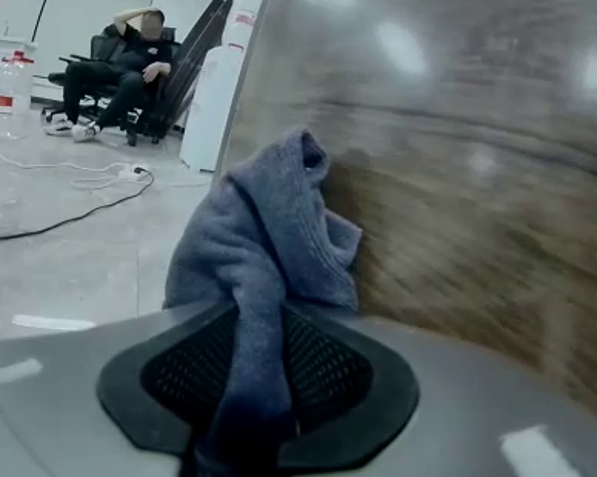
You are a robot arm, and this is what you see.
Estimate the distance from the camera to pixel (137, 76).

104.3 cm

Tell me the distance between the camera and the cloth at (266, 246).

10.9 cm

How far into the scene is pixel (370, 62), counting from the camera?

7.7 cm

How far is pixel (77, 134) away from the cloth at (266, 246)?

167.3 cm

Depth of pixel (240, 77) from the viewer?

17.6 cm

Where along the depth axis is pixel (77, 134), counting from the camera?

93.6 cm

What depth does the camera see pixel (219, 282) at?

11.0 cm

